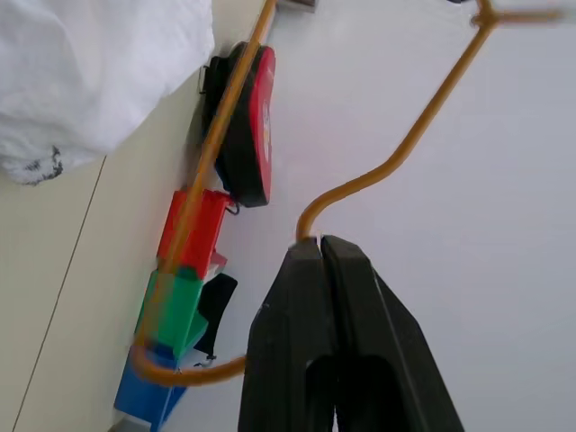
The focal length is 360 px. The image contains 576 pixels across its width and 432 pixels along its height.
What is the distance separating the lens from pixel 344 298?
0.07m

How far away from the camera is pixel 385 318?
0.06m

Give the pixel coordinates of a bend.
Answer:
(310,220)

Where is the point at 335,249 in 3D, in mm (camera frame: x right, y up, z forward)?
(11, -8, 79)

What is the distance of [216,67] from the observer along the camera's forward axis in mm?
453

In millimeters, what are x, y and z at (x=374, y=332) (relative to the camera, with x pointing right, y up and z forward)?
(16, -20, 61)

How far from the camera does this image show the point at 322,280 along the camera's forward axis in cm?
7.4

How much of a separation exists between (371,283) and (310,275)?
0.01 metres

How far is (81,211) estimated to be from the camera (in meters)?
0.27

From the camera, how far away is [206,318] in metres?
0.61

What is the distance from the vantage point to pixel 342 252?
78 millimetres

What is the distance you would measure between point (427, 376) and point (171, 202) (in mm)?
450

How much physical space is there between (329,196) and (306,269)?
0.06 m

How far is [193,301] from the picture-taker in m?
0.46
